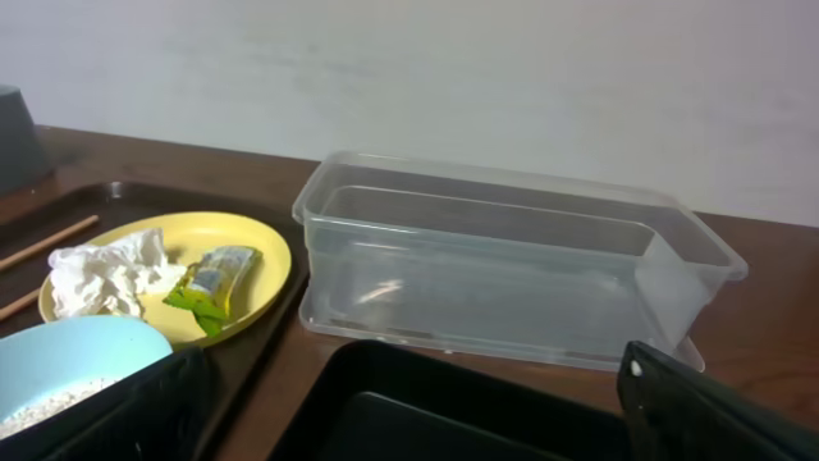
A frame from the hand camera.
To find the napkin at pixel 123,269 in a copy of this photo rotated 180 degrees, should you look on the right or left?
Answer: right
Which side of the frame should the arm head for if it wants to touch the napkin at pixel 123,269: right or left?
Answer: left
